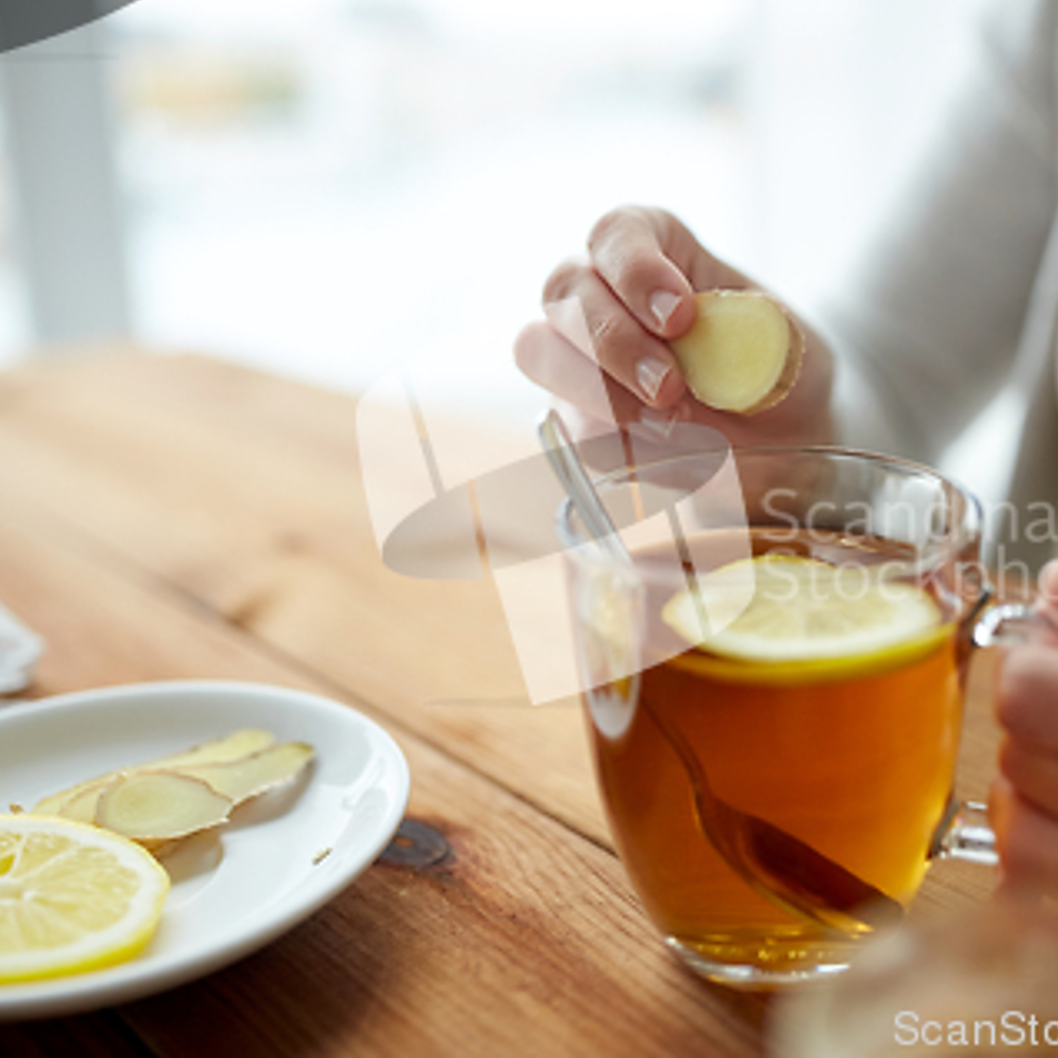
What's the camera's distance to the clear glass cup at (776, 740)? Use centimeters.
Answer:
32.9 centimeters
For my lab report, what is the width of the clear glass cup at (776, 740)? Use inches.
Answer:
2.8 inches
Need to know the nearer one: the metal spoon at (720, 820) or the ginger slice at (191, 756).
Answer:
the metal spoon
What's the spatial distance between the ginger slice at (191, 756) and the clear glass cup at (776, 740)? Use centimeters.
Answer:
15.9 centimeters
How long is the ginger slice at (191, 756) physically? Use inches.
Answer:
2.1 inches
